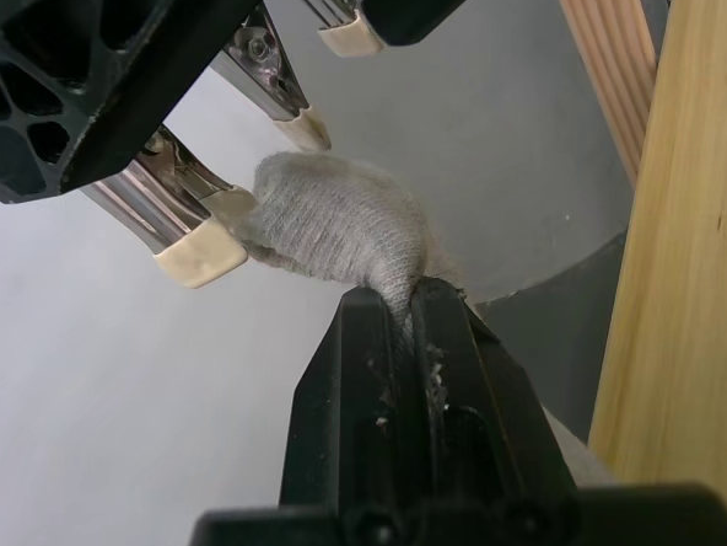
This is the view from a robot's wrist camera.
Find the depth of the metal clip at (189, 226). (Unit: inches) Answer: 4.1
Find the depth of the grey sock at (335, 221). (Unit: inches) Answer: 4.0
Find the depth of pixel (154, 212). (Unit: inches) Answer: 3.9
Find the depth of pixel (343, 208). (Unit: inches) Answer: 4.0
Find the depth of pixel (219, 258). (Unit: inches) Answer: 4.2
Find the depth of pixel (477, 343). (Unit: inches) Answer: 3.0
